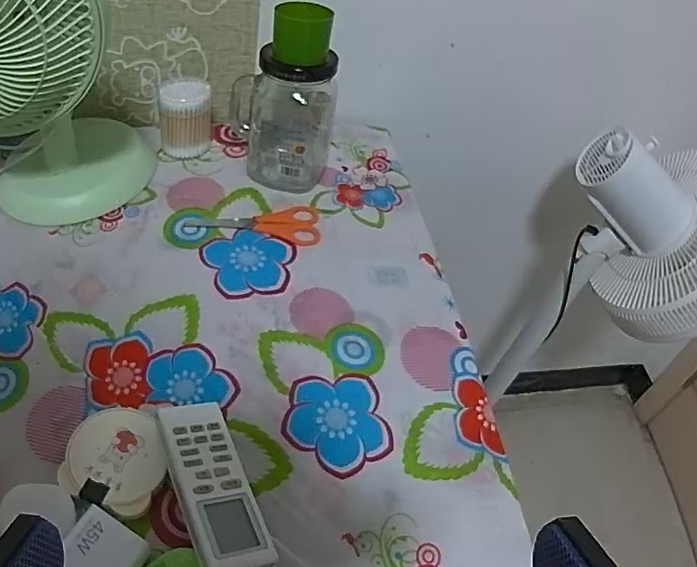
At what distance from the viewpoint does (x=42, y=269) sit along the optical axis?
1.508 feet

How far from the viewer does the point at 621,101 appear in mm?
734

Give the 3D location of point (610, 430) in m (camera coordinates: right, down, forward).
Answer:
(0.692, 0.360, 1.340)

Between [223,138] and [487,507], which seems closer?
[487,507]

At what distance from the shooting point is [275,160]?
546 millimetres

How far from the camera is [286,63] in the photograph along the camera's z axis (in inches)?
19.08

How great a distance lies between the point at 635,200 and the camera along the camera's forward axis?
633mm

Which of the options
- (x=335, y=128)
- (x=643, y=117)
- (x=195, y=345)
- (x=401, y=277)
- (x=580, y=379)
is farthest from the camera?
(x=580, y=379)

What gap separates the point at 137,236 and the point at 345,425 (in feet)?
0.865

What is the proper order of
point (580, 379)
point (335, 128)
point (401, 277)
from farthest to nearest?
point (580, 379), point (335, 128), point (401, 277)

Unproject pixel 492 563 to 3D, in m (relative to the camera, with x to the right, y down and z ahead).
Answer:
(0.103, 0.188, 0.348)

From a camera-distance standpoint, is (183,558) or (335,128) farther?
(335,128)

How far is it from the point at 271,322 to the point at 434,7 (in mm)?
414

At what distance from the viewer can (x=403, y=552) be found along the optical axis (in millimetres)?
346

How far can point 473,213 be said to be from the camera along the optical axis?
2.822ft

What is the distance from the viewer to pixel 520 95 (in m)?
0.710

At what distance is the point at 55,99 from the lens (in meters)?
0.390

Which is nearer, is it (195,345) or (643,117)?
(195,345)

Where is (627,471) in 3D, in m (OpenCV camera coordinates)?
(0.718, 0.448, 1.264)

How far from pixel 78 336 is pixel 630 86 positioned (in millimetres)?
767

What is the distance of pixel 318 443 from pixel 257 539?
9.2cm

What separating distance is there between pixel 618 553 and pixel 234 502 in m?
1.165

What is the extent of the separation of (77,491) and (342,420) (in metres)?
0.195
